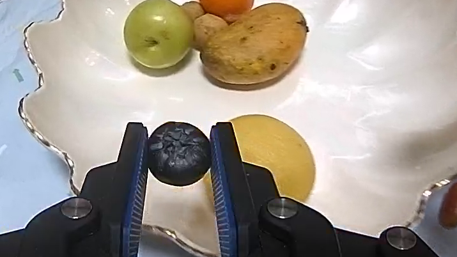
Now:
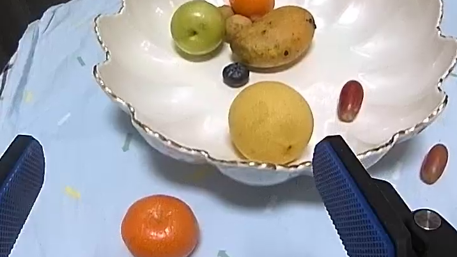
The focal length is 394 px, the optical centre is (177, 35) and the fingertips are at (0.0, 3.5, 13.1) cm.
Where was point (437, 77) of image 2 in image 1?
out of view
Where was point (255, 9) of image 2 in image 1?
[230, 7]
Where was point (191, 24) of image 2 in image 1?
[149, 32]
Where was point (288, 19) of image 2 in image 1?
[274, 22]
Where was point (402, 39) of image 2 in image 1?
[415, 44]
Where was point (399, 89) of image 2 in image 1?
[418, 109]
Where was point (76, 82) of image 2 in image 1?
[11, 105]
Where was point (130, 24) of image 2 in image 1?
[72, 32]
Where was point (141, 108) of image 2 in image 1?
[85, 148]
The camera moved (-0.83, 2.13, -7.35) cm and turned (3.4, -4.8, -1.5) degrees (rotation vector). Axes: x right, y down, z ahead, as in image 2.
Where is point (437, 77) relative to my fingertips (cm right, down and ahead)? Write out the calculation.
Same point in image 1: out of view, so can't triangulate
Depth ≈ 23.0 cm
Right of the camera ≈ 18.1 cm
Down from the camera ≈ 2.9 cm
Offset = (right, down, depth) − fingertips = (18.1, 2.9, 23.0) − (0.0, 3.5, 13.1) = (18.1, -0.6, 9.9) cm
Would the fingertips close on that exact spot? no
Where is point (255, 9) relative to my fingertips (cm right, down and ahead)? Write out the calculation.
Same point in image 1: (230, 7)
Lens distortion: small
Without the rotation = (230, 7) rotated by (-3.4, 4.8, 1.5) degrees = (264, 32)
Parallax in y = 32 − 9 = 23 px
Pixels from centre = 32 − 35 = -3 px
Depth = (focal length × move down − pixels from centre × move ahead) ÷ parallax = (394 × 2.13 − (-3) × (-7.35)) ÷ 23 = (839.22 − 22.05) ÷ 23 = 817.17 ÷ 23 = 35.5 cm
Right of the camera = (x − centre x) × depth ÷ focal length = (255 − 177) × 35.5 ÷ 394 = 7.0 cm
Down from the camera = (y − centre y) × depth ÷ focal length = (9 − 35) × 35.5 ÷ 394 = -2.3 cm
Offset = (right, down, depth) − fingertips = (7.0, -2.3, 35.5) − (0.0, 3.5, 13.1) = (7.0, -5.8, 22.4) cm
Would the fingertips close on that exact spot? no
